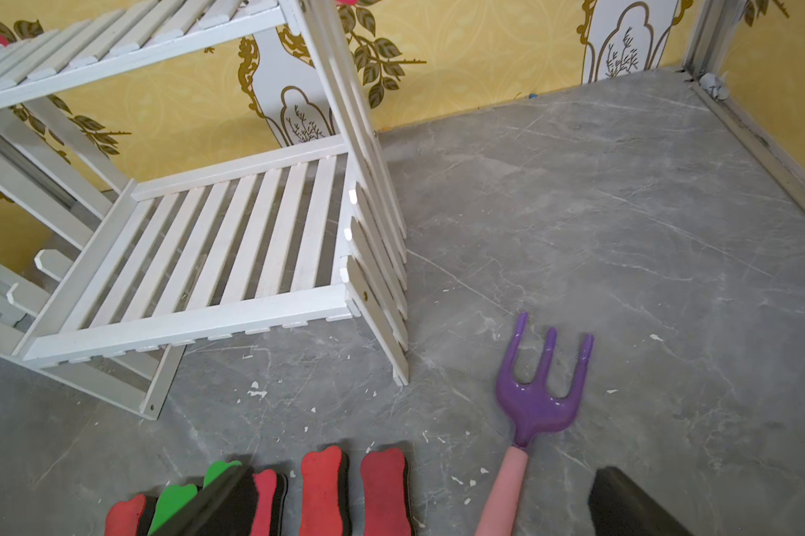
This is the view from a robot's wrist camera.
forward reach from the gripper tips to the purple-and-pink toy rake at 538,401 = 175 mm
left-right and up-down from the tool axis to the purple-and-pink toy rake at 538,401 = right 105 mm, down 139 mm
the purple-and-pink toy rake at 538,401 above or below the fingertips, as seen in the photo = above
